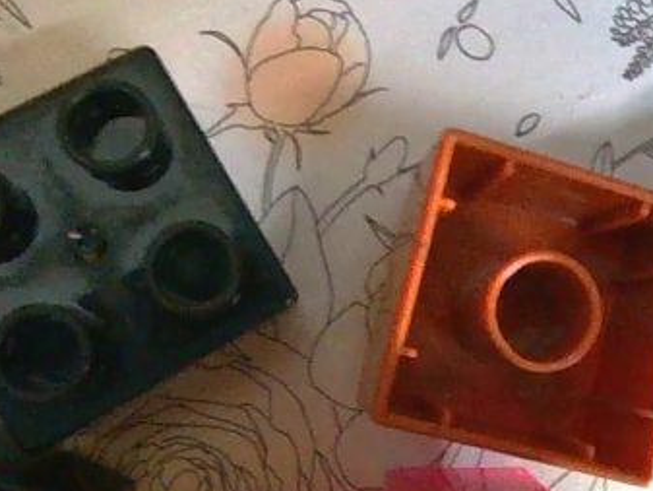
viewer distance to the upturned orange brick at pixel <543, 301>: 8.9 centimetres
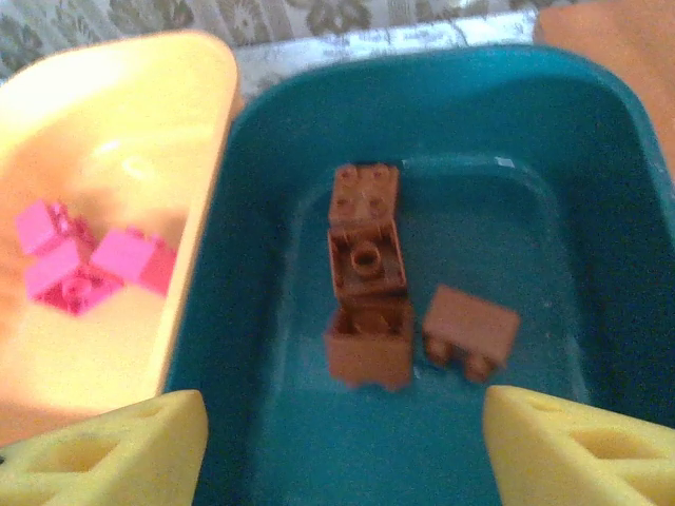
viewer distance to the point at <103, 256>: 20.0 centimetres
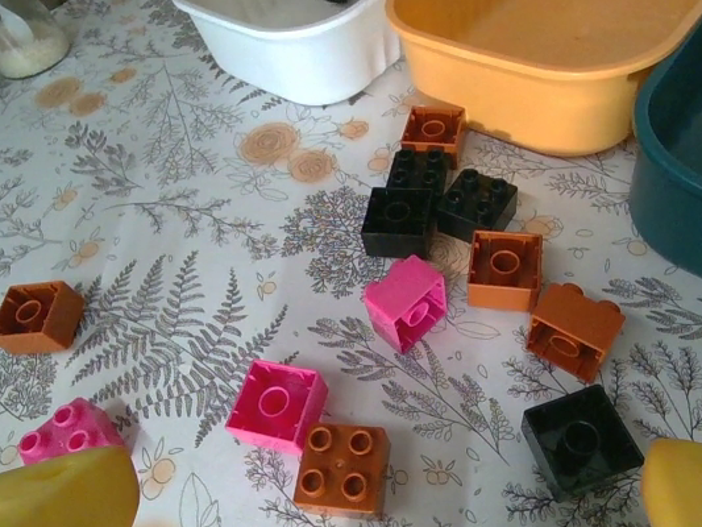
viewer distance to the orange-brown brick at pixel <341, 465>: 19.5 centimetres
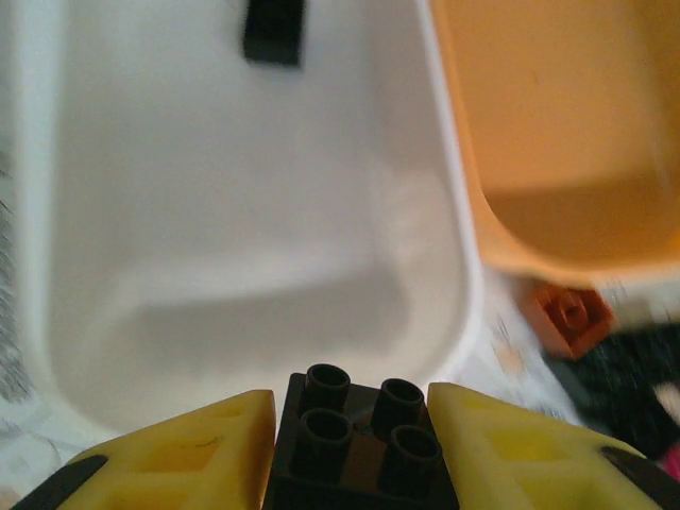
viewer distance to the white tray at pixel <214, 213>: 21.3 centimetres
